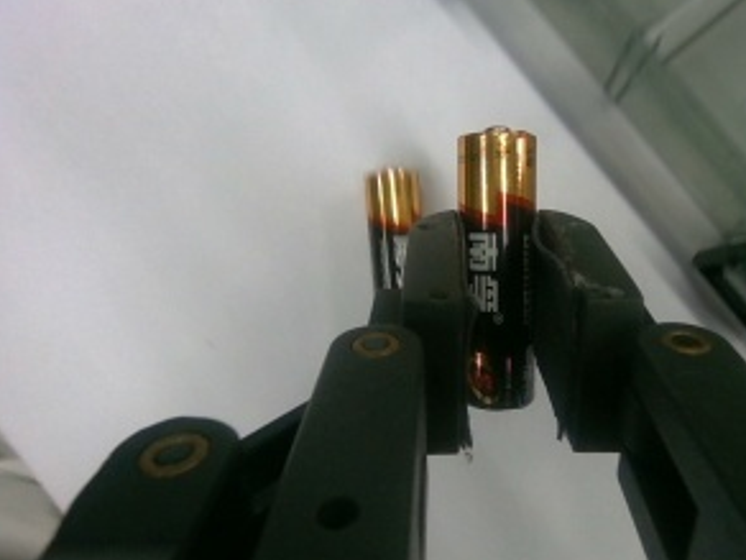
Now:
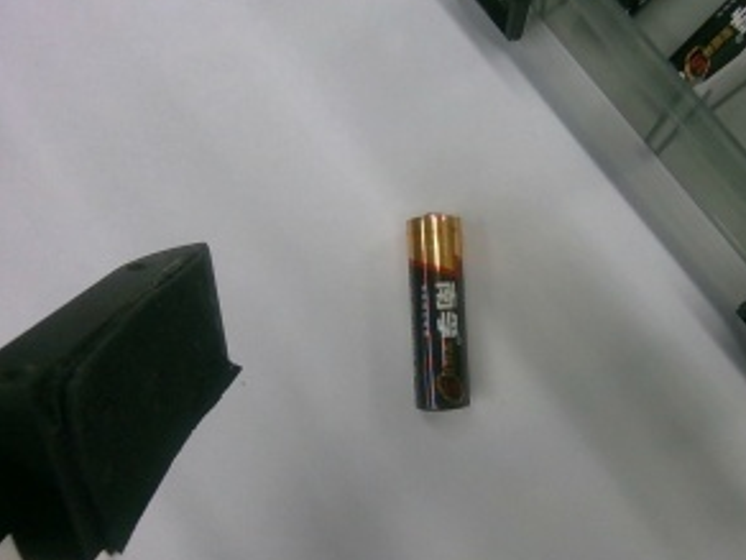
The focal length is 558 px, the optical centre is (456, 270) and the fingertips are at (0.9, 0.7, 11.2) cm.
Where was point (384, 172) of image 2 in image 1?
[339, 125]
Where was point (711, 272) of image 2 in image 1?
[669, 222]
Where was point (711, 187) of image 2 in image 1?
[668, 137]
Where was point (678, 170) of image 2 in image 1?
[636, 119]
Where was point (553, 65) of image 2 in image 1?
[509, 7]
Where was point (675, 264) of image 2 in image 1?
[633, 213]
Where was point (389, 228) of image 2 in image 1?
[346, 181]
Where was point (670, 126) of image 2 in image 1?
[625, 75]
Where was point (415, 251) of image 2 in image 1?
[373, 208]
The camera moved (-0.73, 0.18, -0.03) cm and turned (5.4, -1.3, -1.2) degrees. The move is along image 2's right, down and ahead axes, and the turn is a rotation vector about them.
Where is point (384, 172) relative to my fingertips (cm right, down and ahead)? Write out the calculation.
Match in image 1: (339, 125)
Lens distortion: small
With the camera's turn undone = (339, 125) rotated by (-5.4, 1.3, 1.2) degrees = (357, 178)
Shift in x = 357 − 384 = -27 px
Pixels from centre = 357 − 456 = -99 px
Depth = (focal length × move right − pixels from centre × move ahead) ÷ shift = (558 × (-0.73) − (-99) × (-0.03)) ÷ (-27) = (-407.34 − 2.97) ÷ (-27) = -410.31 ÷ (-27) = 15.2 cm
Right of the camera = (x − centre x) × depth ÷ focal length = (384 − 456) × 15.2 ÷ 558 = -2.0 cm
Down from the camera = (y − centre y) × depth ÷ focal length = (172 − 270) × 15.2 ÷ 558 = -2.7 cm
Offset = (right, down, depth) − fingertips = (-2.0, -2.7, 15.2) − (0.9, 0.7, 11.2) = (-2.9, -3.4, 4.0) cm
Would the fingertips close on that exact spot? no
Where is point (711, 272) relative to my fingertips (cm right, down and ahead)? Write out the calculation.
Match in image 1: (669, 222)
Lens distortion: small
With the camera's turn undone = (669, 222) rotated by (-5.4, 1.3, 1.2) degrees = (683, 279)
Shift in x = 683 − 711 = -28 px
Pixels from centre = 683 − 456 = 227 px
Depth = (focal length × move right − pixels from centre × move ahead) ÷ shift = (558 × (-0.73) − 227 × (-0.03)) ÷ (-28) = (-407.34 − (-6.81)) ÷ (-28) = -400.53 ÷ (-28) = 14.3 cm
Right of the camera = (x − centre x) × depth ÷ focal length = (711 − 456) × 14.3 ÷ 558 = 6.5 cm
Down from the camera = (y − centre y) × depth ÷ focal length = (272 − 270) × 14.3 ÷ 558 = 0.1 cm
Offset = (right, down, depth) − fingertips = (6.5, 0.1, 14.3) − (0.9, 0.7, 11.2) = (5.6, -0.6, 3.1) cm
Would the fingertips close on that exact spot? no
